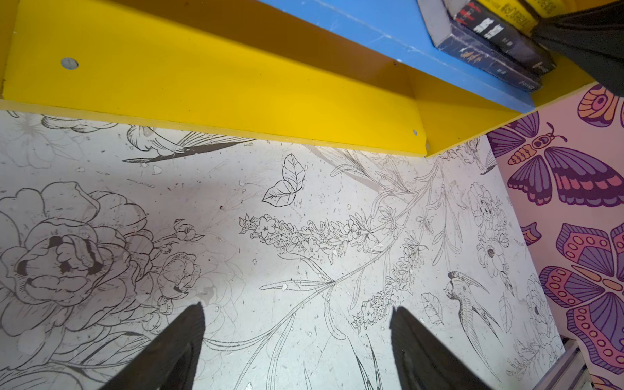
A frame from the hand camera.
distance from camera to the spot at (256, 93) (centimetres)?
24.4 cm.
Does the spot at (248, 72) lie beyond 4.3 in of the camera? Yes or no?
Yes.
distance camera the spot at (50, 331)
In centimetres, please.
13.0 cm.
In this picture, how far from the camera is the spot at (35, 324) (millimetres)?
127 mm.
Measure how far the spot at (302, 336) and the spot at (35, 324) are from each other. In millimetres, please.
186 mm.
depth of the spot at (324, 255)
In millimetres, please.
249 mm.
